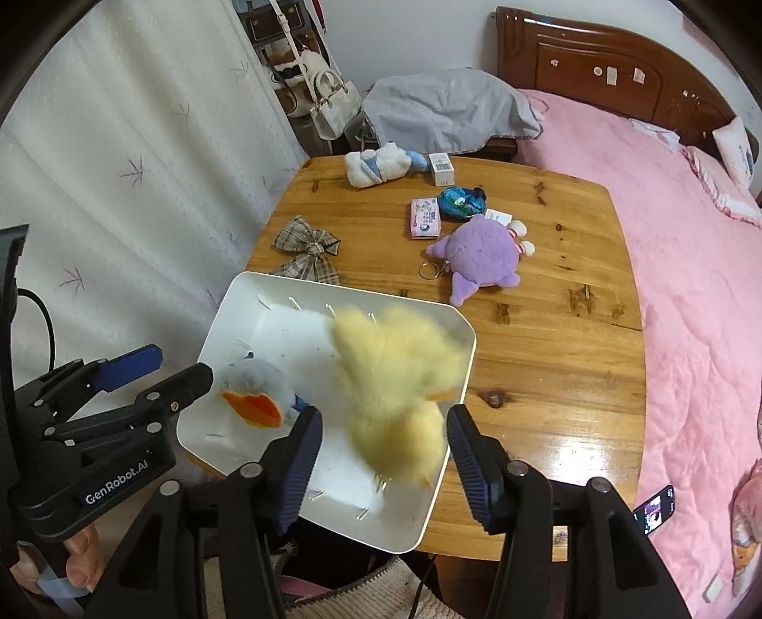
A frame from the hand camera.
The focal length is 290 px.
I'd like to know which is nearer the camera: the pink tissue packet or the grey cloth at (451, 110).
The pink tissue packet
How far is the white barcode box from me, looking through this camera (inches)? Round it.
16 inches
